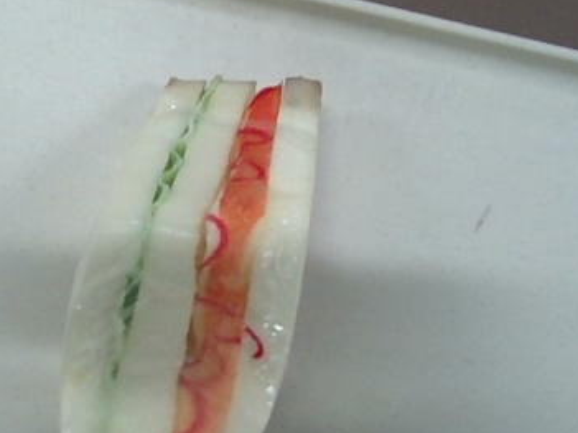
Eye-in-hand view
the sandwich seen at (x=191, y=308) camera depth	12.3 cm.
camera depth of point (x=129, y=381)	11.4 cm.
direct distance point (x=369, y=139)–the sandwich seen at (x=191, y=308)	11.2 cm.
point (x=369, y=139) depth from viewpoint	21.7 cm.
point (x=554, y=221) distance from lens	23.3 cm.
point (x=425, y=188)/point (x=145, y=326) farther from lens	Point (x=425, y=188).
